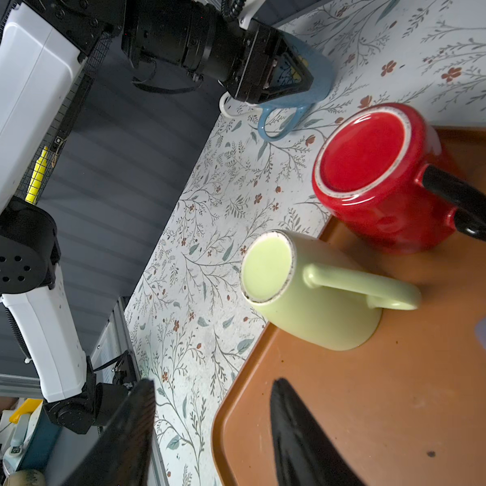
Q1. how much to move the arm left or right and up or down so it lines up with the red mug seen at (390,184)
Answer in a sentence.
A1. You'd go 116 mm right and 37 mm up.

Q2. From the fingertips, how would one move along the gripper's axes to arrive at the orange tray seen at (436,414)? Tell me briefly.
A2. 151 mm right, 93 mm down and 49 mm forward, gripper frame.

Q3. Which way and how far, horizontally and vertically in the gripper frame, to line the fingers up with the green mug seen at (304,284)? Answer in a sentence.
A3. To center the green mug seen at (304,284) on the tool axis, the gripper moves 65 mm right and 24 mm down.

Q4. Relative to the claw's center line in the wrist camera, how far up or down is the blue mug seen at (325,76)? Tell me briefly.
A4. Around 103 mm up, I think.

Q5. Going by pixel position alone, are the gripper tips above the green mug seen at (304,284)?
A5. No.

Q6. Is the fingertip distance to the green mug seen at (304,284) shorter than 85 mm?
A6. no

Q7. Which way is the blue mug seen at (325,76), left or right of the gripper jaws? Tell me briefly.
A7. Hmm, right.

